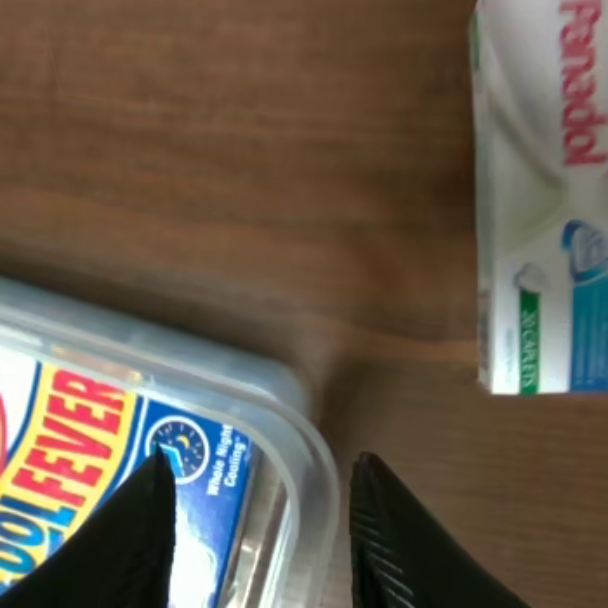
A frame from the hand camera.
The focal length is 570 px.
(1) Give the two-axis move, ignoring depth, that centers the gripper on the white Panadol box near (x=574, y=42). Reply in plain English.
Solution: Needs 88 mm right and 70 mm up to point at the white Panadol box.
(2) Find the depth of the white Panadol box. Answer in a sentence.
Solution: That's 159 mm.
